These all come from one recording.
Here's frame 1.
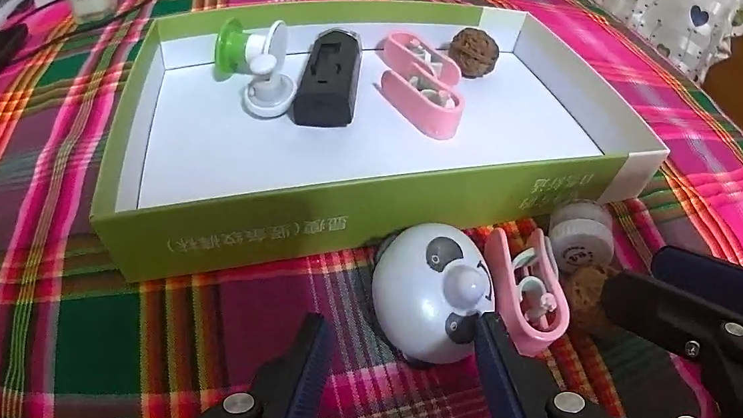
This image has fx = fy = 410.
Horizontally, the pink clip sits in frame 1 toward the right.
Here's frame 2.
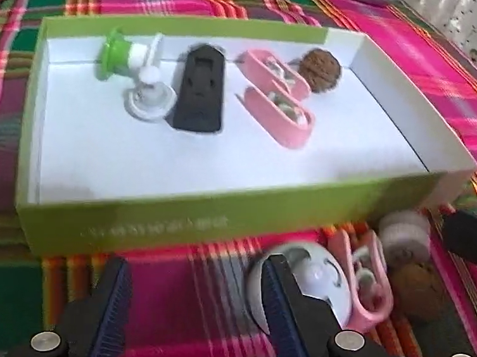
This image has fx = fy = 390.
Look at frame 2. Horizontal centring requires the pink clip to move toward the left.
